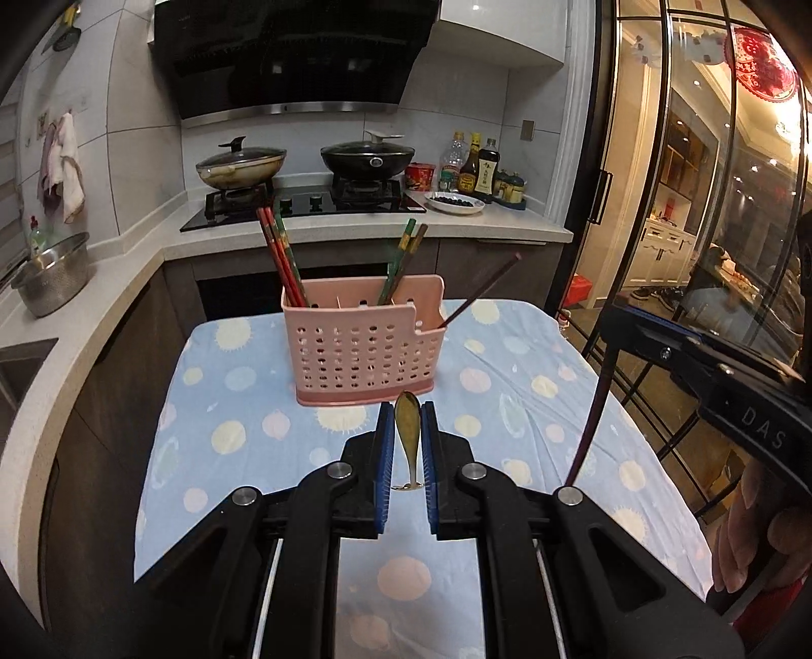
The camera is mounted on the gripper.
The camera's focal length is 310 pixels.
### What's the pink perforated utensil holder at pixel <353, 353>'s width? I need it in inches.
6.9 in.

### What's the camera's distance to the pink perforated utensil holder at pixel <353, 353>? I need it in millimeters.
341 mm.

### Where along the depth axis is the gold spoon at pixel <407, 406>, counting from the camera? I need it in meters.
0.127 m.

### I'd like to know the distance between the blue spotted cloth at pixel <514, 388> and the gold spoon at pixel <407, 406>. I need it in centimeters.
35.4 cm.

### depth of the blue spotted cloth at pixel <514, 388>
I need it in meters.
0.438 m.

